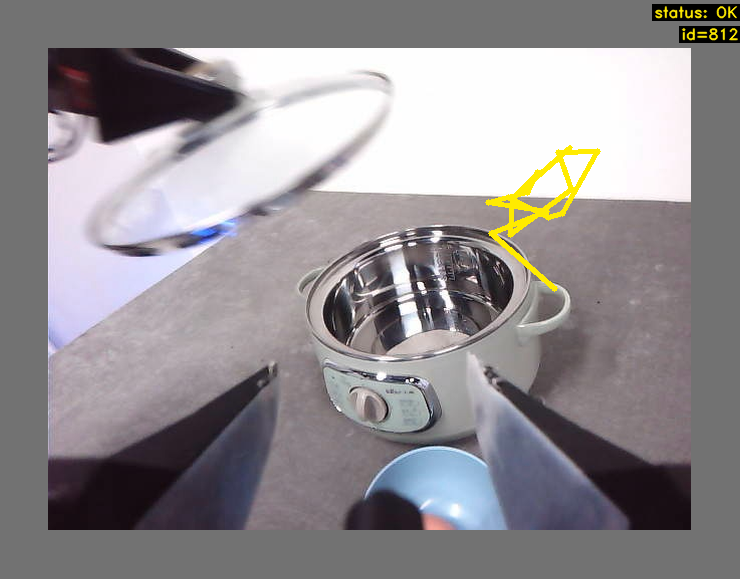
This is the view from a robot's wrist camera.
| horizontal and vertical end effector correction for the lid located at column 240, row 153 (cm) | left: 8.8, then up: 4.7 |
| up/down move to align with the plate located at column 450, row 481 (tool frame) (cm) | down: 23.6 |
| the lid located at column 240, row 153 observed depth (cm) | 29.4 |
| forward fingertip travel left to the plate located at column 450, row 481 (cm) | 20.0 |
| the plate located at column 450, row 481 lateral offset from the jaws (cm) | right: 6.6 |
